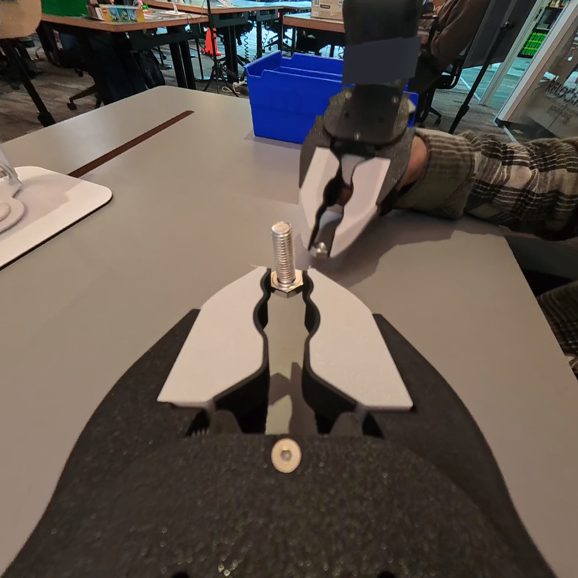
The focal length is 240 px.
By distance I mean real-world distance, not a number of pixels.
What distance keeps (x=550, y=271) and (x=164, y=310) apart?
0.525 meters

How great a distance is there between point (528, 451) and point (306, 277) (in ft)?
0.647

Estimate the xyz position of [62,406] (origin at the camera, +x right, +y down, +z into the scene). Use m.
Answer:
(-0.150, 0.078, 0.160)

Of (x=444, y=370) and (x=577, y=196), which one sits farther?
(x=577, y=196)

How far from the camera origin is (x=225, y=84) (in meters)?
3.282

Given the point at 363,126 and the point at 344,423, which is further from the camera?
the point at 363,126

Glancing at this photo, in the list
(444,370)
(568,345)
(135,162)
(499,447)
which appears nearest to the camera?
(499,447)

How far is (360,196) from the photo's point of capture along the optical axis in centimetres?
20.6

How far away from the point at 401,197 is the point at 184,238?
26.2cm

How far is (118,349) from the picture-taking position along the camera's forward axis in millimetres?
188

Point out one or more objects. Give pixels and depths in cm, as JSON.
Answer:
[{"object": "small silver nut", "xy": [320, 248], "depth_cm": 21.4}, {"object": "silver bolt", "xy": [282, 250], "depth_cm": 10.7}, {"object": "blue plastic bin", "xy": [287, 94], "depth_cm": 40.4}, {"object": "white tray", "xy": [53, 203], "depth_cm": 28.9}, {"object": "grey table", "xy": [156, 219], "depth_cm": 29.2}]

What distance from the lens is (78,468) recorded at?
0.163 feet

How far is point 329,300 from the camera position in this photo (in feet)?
0.333

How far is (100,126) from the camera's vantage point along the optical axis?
1.484 ft

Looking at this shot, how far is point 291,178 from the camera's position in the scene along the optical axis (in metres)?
0.382

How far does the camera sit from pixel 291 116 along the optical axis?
43.2 cm

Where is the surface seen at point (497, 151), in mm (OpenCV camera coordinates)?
(246, -162, 286)

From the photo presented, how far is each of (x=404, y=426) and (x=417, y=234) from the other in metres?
0.305
